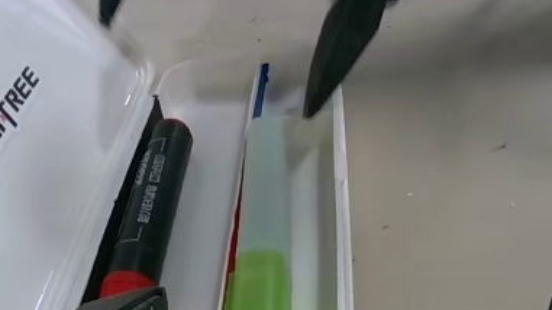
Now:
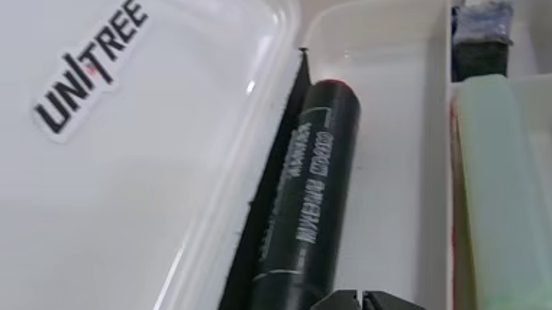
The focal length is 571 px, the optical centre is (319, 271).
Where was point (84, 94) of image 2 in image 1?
[0, 135]
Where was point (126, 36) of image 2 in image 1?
[25, 95]
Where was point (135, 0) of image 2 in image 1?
[30, 69]
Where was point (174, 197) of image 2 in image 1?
[63, 199]
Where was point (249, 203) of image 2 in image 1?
[114, 201]
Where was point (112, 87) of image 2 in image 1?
[17, 129]
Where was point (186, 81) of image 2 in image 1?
[68, 123]
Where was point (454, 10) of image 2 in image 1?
[263, 68]
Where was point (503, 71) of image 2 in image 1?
[287, 110]
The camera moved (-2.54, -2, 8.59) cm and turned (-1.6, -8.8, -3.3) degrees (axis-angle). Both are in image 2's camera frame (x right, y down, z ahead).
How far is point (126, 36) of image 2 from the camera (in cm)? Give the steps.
Match in image 1: (25, 95)
Lens distortion: small
Corrected for the turn = (25, 95) rotated by (1.6, 8.8, 3.3) degrees = (137, 76)
Shift in y = 76 − 36 = 40 px
Pixels from centre = 76 − 271 = -195 px
Depth = (focal length × move down − pixels from centre × move ahead) ÷ shift = (571 × (-2) − (-195) × 8.59) ÷ 40 = (-1142 − (-1675.05)) ÷ 40 = 533.05 ÷ 40 = 13.3 cm
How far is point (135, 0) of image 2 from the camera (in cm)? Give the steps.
Match in image 1: (30, 69)
Lens distortion: small
Corrected for the turn = (30, 69) rotated by (1.6, 8.8, 3.3) degrees = (142, 51)
Shift in y = 51 − 0 = 51 px
Pixels from centre = 51 − 271 = -220 px
Depth = (focal length × move down − pixels from centre × move ahead) ÷ shift = (571 × (-2) − (-220) × 8.59) ÷ 51 = (-1142 − (-1889.8)) ÷ 51 = 747.8 ÷ 51 = 14.7 cm
